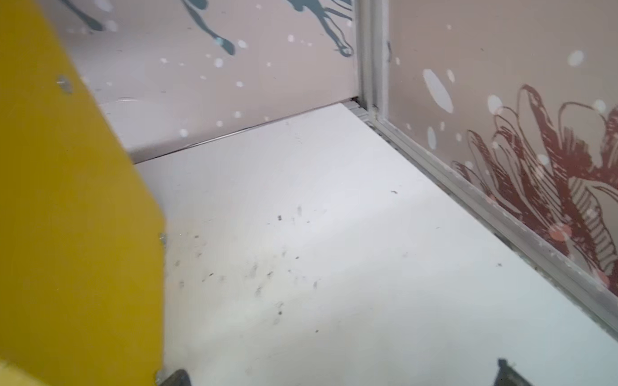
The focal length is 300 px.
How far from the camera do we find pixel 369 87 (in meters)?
0.492

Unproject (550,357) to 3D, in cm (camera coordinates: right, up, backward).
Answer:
(15.0, -9.5, -16.5)

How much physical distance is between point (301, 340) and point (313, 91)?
0.381 metres

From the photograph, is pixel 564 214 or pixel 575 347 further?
pixel 564 214

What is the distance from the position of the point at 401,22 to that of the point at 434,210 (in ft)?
0.839

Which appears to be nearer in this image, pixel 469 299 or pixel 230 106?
pixel 469 299

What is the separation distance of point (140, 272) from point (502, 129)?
1.118 feet

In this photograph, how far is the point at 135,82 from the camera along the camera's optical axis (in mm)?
421

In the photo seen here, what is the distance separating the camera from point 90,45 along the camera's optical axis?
1.285 feet

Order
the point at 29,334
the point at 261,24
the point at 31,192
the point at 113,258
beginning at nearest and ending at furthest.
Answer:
the point at 29,334 → the point at 31,192 → the point at 113,258 → the point at 261,24

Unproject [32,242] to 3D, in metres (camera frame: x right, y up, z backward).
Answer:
(-0.114, -0.020, -0.139)

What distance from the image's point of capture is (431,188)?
295mm

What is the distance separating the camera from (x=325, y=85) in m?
0.496

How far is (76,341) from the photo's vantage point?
5.58 inches

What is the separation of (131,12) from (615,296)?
1.844 ft

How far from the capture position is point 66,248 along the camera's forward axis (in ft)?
0.524

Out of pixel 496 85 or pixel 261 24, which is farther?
pixel 261 24

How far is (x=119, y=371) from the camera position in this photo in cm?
16.1

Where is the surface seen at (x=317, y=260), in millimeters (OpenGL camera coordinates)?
(8, -53, -251)

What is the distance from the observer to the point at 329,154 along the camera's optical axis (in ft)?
1.215

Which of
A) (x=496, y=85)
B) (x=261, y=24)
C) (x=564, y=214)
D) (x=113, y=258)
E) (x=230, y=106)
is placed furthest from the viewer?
(x=230, y=106)

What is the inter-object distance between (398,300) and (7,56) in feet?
0.845

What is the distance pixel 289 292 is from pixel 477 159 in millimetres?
261
